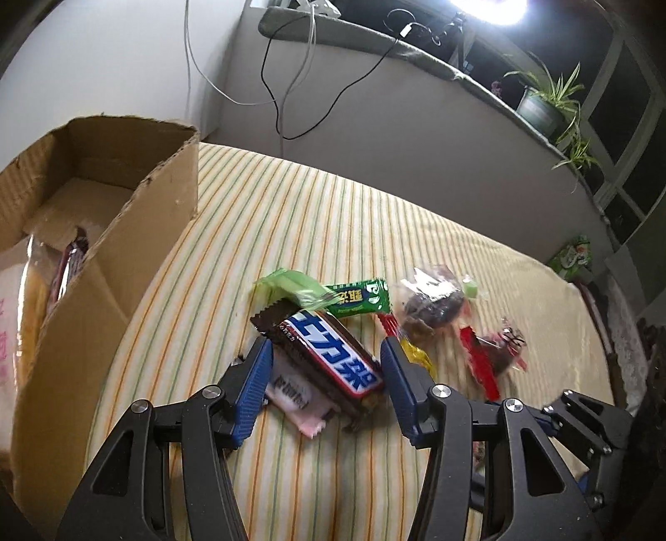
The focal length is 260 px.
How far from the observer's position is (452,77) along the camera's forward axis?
36.3cm

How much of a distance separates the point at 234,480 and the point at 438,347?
0.147m

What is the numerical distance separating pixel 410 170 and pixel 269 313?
55.3cm

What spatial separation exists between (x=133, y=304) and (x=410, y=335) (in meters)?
0.157

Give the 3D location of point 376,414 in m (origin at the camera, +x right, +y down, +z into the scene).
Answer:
(0.026, 0.074, 0.121)

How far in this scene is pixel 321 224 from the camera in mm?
193

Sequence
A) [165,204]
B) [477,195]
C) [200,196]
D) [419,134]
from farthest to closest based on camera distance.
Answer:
[477,195]
[419,134]
[200,196]
[165,204]

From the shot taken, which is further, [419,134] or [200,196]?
[419,134]

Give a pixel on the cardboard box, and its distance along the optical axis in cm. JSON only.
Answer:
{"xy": [137, 232], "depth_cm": 8.8}

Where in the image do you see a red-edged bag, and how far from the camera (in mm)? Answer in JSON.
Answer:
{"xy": [495, 354], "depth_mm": 136}

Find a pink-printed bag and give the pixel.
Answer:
(16, 316)

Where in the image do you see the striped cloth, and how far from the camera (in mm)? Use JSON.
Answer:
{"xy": [291, 217], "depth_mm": 189}

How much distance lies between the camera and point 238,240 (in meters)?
0.161

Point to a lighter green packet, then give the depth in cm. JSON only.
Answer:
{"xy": [291, 283], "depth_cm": 13.8}

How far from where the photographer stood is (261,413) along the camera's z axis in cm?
10.4

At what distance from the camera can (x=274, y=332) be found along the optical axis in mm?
120

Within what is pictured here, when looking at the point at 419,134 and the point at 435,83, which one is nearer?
the point at 435,83

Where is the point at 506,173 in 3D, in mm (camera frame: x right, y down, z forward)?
(464, -265, 504)

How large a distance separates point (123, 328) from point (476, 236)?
338mm

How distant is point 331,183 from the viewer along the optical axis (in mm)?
234

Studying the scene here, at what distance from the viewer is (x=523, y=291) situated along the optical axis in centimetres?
24.2

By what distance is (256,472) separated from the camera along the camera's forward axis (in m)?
0.085

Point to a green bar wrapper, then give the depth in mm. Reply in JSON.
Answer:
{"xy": [359, 298], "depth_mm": 144}
